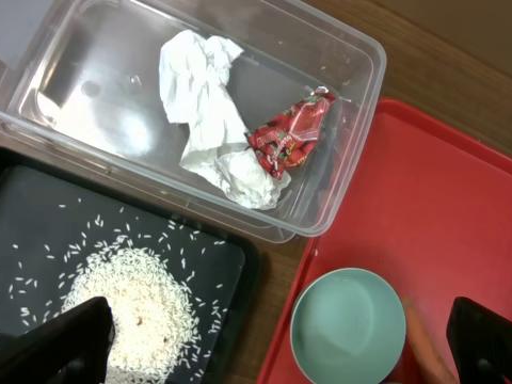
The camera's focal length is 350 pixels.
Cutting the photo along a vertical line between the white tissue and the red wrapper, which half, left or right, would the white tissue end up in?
left

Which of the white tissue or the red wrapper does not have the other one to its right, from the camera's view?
the red wrapper

